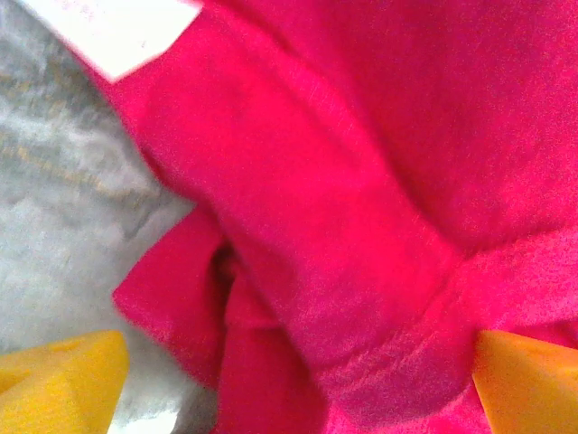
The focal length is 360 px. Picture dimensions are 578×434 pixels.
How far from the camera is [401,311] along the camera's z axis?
0.089m

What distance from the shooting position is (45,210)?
99 mm

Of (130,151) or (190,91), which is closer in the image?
(190,91)

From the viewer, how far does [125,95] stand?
0.285 ft

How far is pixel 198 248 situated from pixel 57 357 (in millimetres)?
41

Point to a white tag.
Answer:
(109, 31)

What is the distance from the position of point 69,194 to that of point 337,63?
0.281 ft

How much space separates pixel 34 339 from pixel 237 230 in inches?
2.58

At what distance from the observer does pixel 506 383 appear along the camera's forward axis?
8.0cm

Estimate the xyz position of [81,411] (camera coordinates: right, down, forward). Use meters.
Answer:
(-0.046, 0.042, 0.076)

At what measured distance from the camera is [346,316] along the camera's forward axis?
9.0 cm

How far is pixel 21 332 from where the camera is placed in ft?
0.317

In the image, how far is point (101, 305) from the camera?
0.345 ft

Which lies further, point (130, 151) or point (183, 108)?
point (130, 151)

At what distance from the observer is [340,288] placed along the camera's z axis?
3.46 inches

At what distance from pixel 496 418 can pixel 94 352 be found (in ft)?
0.316

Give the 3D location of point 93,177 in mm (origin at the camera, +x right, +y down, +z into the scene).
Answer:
(-60, -12, 105)
